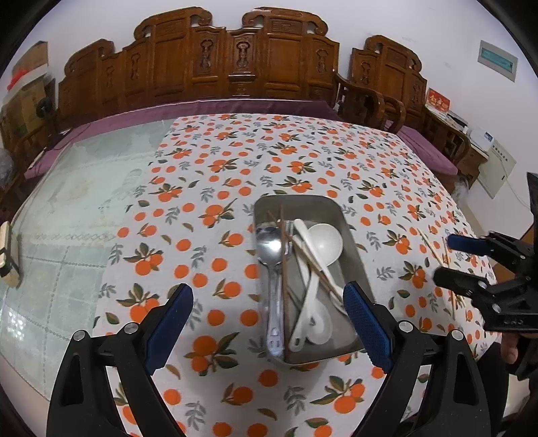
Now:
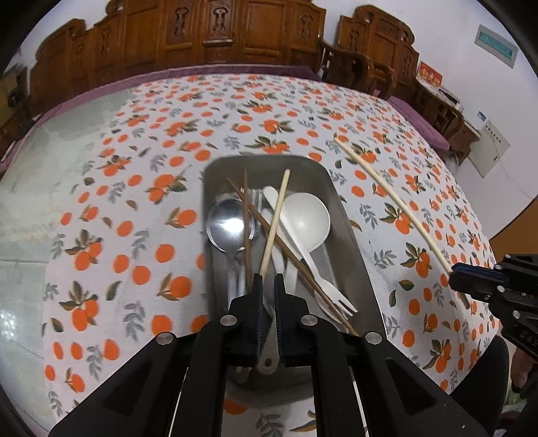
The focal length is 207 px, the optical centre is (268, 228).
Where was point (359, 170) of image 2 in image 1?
[367, 204]
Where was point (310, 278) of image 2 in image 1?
[328, 284]
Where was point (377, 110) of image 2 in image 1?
[386, 146]
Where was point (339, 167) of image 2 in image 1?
[351, 202]
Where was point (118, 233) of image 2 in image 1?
[178, 248]
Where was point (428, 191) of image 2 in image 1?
[428, 218]
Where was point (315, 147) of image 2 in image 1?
[332, 185]
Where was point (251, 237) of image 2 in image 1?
[285, 254]
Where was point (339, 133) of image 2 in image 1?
[352, 172]
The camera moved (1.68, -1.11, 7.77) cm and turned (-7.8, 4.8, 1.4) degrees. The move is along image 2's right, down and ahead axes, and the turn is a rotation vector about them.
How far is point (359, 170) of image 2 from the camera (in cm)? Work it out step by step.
Same point in image 1: (367, 204)
Lens distortion: too large to triangulate
Depth by eye ~ 29.9 cm
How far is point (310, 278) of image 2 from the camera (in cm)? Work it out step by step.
Same point in image 1: (328, 284)
Lens distortion: small
With the camera's turn undone = (328, 284) rotated by (7.8, -4.8, -1.4) degrees = (309, 253)
Shift in y = 253 - 278 = -25 px
Pixels from centre = 253 - 228 = 25 px
Depth = (focal length * move down - pixels from centre * move ahead) / shift = (207 * (-1.11) - 25 * 7.77) / (-25) = (-229.77 - 194.25) / (-25) = -424.02 / (-25) = 17.0 cm
